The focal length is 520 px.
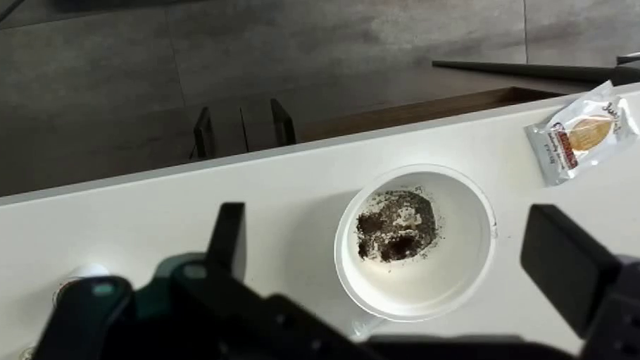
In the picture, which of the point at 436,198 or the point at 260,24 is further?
the point at 260,24

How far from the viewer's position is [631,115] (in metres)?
0.546

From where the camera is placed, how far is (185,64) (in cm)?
131.3

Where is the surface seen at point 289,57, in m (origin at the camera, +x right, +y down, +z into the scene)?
(-0.083, -0.330, 1.383)

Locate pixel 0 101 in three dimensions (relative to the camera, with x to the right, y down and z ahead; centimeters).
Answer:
(-79.5, -19.6, 123.6)

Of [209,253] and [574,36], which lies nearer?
[209,253]

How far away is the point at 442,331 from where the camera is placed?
56.9 cm

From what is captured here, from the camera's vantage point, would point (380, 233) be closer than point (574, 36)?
Yes

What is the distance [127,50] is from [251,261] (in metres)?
0.957

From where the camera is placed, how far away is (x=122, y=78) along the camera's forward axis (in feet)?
4.221

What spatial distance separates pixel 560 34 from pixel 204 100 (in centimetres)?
104.1

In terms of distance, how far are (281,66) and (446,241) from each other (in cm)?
95.7

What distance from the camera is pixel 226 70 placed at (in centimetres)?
134.0

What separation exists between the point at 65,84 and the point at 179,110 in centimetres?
28.9

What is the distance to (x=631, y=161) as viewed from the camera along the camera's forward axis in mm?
557

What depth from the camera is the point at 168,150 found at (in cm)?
133.2

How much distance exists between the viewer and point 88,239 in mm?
484
